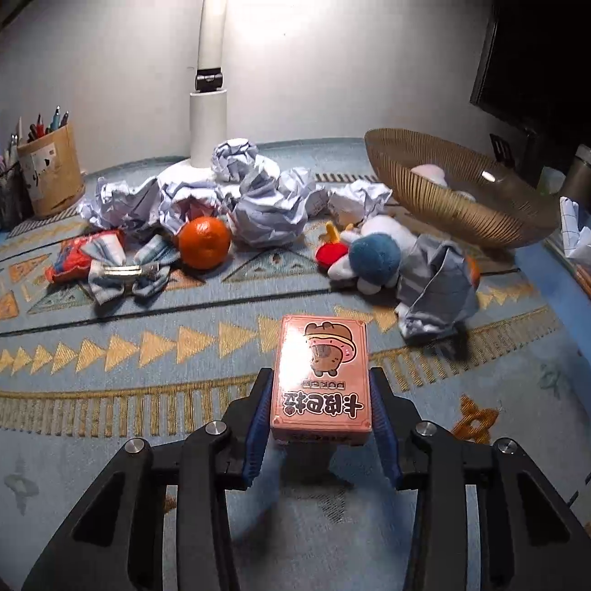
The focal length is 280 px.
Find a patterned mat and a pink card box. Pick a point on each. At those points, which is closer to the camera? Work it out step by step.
Patterned mat: at (95, 364), depth ≈ 13.8 cm
Pink card box: at (323, 378), depth ≈ 11.2 cm
Depths: 11.2 < 13.8
Closer to the camera: pink card box
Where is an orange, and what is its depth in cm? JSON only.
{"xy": [204, 241], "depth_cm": 18.7}
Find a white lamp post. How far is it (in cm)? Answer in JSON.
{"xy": [207, 127], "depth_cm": 26.6}
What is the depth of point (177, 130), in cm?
31.5
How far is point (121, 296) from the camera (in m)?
0.178
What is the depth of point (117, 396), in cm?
12.9
